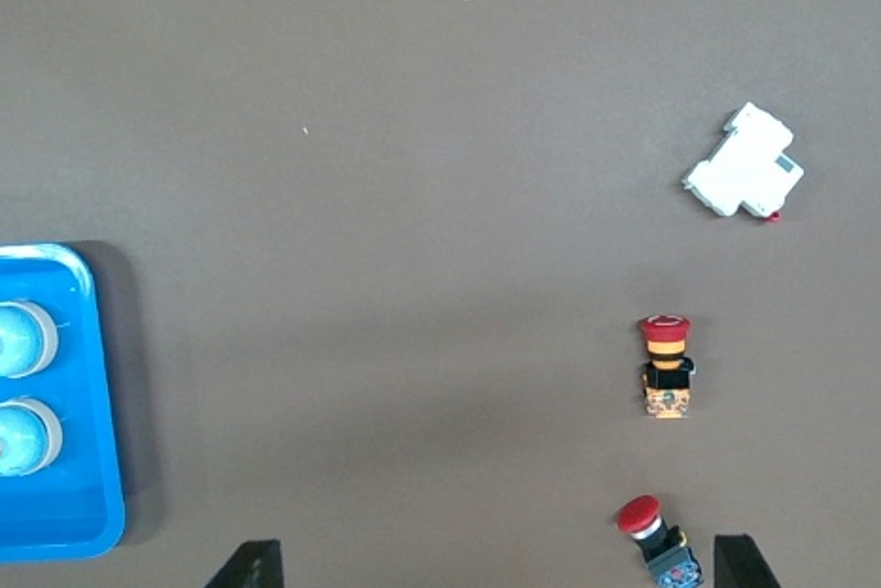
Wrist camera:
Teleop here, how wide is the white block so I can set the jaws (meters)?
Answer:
0.081
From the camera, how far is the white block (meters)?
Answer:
0.539
